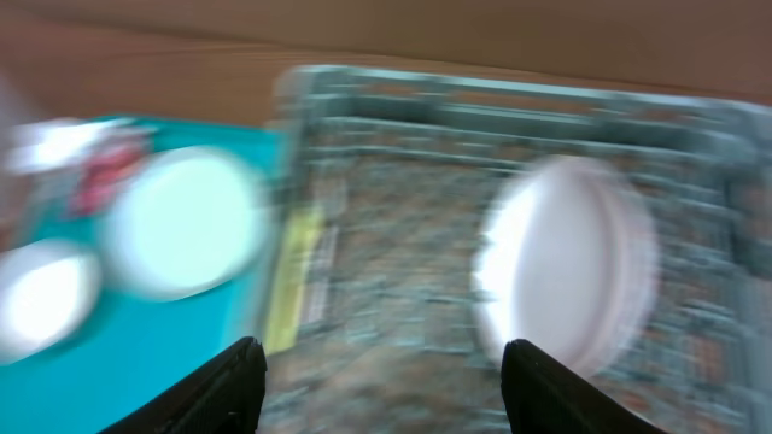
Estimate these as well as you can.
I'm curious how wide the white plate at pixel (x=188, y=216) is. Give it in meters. About 0.193 m, judging by the image.
